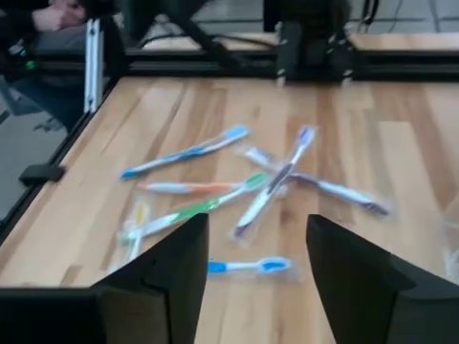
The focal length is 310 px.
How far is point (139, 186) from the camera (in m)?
0.405
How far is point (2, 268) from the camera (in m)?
0.340
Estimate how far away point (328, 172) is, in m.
0.396
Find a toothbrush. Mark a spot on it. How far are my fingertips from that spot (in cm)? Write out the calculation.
Where the fingertips would meet: pixel (258, 225), depth: about 10.9 cm
Toothbrush: pixel (238, 132), depth: about 44.8 cm
Ahead = object depth - fingertip depth = 44.8 - 10.9 = 33.9 cm
Right of the fingertips: about 0.5 cm
Down from the fingertips: about -7.7 cm
Total distance = sqrt(ahead^2 + right^2 + down^2) = sqrt(33.9^2 + 0.5^2 + (-7.7)^2) = 34.8 cm
